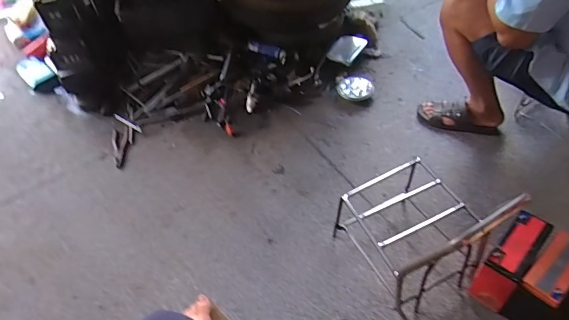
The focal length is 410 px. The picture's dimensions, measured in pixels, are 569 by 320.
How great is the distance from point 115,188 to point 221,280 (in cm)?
50.3

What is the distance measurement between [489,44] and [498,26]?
85mm

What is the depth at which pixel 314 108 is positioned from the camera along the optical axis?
1468 mm

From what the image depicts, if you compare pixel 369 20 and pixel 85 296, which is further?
pixel 369 20

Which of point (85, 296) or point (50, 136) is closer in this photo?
point (85, 296)

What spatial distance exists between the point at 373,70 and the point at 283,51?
1.136 feet

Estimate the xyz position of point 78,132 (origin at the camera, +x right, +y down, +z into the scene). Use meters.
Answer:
(-0.773, -0.102, 1.528)

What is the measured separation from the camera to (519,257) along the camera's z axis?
33.38 inches

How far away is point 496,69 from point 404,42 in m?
0.650

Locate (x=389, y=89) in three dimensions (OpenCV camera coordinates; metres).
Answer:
(0.380, -0.256, 1.468)

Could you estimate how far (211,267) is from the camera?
1.117 metres

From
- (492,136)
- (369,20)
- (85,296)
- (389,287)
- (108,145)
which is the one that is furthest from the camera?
(369,20)

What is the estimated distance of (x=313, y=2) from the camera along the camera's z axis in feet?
4.950

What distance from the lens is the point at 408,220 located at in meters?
1.130

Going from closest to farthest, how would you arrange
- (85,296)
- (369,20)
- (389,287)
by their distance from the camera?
(389,287)
(85,296)
(369,20)

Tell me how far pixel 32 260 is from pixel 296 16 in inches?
47.31

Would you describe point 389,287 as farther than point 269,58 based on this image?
No

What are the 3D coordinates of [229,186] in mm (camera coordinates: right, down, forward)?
(-173, 84, 1281)

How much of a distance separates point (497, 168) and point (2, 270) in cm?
146.2

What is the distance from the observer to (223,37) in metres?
1.677

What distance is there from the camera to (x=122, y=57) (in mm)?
1687

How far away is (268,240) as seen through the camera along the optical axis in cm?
115.0

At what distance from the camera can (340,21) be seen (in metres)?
1.562
